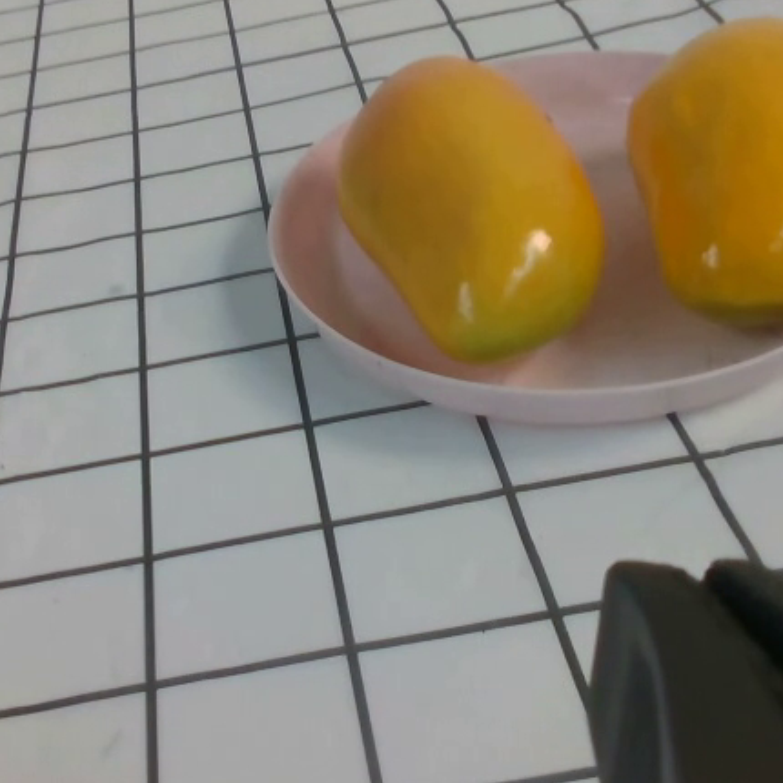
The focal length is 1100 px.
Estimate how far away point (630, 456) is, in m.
0.28
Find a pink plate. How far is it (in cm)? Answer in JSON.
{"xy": [643, 359], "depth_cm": 30.5}
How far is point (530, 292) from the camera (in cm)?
28.2
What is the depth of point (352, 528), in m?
0.28
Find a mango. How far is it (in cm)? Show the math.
Location: (465, 195)
Endpoints: (386, 274), (563, 140)
Size in pixels = sqrt((563 - 386)**2 + (274 - 140)**2) = 222 px
Actual size ~ 6.1 cm
Depth = focal length * actual size / size in pixels = 1100 * 6.1 / 222 = 30.2 cm
